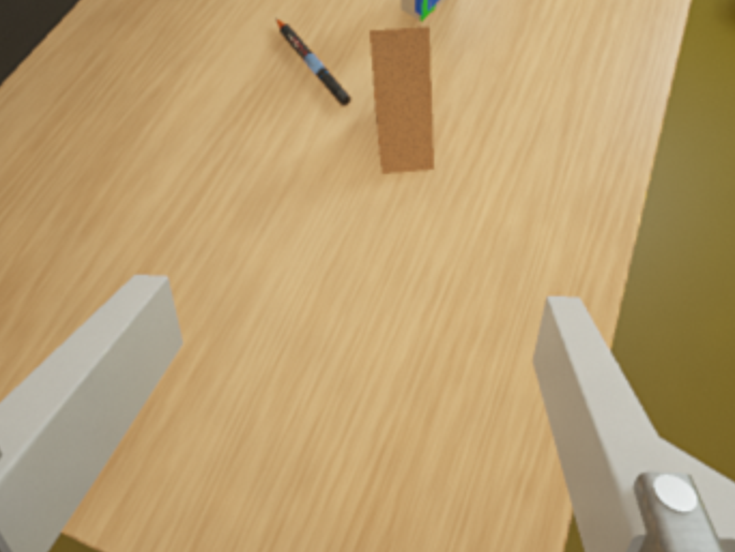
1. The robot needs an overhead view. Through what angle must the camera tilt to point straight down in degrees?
19 deg
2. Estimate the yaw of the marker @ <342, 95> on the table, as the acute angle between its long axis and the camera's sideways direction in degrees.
55 deg
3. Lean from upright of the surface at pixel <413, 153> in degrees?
38 deg
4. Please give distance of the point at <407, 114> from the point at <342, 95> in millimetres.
78 millimetres
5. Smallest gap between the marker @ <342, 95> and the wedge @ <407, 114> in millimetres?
23 millimetres
